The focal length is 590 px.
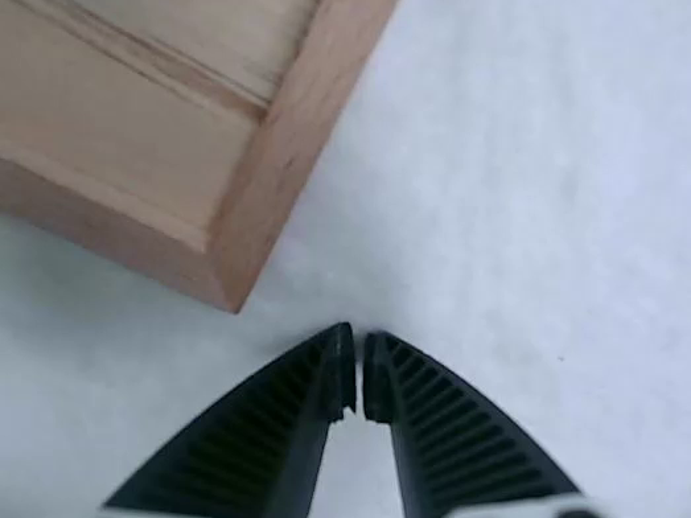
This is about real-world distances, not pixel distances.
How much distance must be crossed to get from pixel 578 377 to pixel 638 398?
1.4 cm

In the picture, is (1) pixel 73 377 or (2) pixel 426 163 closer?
(2) pixel 426 163

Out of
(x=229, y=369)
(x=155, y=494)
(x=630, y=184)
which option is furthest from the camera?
(x=229, y=369)

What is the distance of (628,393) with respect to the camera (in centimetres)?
12.4

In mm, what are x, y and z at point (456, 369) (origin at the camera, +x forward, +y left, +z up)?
(125, -23, -23)

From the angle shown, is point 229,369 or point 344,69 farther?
point 229,369

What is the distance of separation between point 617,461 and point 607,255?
0.052m

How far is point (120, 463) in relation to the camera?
143 mm

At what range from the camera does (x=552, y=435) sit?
0.426 feet

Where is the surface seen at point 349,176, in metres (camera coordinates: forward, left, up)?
(0.109, -0.001, 0.015)

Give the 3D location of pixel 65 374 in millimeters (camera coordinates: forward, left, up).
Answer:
(133, 60, -25)

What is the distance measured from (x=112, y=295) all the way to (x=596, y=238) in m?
0.096

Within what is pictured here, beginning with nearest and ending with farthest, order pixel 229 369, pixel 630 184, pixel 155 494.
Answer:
pixel 155 494, pixel 630 184, pixel 229 369

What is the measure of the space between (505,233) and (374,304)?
0.030m

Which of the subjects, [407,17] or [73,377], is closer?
[407,17]

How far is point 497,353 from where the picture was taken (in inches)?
4.82

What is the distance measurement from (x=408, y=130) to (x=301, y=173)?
0.067 feet

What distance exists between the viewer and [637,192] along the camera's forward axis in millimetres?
106

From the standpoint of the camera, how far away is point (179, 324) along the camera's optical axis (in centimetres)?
12.6

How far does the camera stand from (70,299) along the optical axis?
124 millimetres

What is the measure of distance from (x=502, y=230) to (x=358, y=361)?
0.132 feet

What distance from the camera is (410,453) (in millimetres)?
91

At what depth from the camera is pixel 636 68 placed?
97 mm
